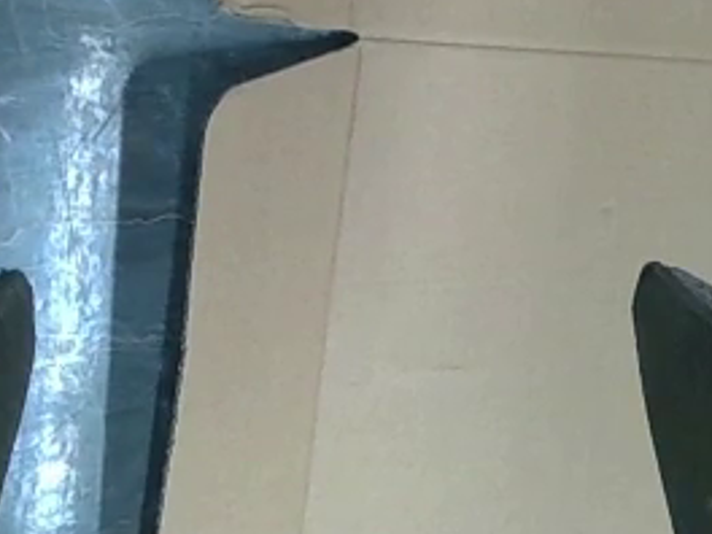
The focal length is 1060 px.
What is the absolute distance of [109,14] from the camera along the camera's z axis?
0.246m

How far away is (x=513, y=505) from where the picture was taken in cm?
36.1

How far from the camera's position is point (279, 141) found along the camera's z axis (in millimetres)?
270

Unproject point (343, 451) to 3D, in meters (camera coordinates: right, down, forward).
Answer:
(-0.004, 0.054, 0.319)

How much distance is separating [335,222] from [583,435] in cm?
13.1

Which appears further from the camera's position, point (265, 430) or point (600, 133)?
point (600, 133)

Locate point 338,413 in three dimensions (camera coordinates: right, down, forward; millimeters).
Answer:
(-5, 42, 314)

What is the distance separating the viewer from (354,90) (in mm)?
286

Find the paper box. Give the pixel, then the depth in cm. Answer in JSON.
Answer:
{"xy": [624, 187], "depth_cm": 34.6}

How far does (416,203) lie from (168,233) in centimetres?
7.5

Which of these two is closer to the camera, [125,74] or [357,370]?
[125,74]

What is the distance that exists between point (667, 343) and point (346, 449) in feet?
0.624

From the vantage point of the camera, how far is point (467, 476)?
0.347 meters

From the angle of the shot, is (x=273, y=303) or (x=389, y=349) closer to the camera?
(x=273, y=303)

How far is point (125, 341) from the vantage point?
0.899 ft

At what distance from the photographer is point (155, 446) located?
0.288 metres

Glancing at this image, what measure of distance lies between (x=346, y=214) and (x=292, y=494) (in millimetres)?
82

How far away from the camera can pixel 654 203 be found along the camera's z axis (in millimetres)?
355
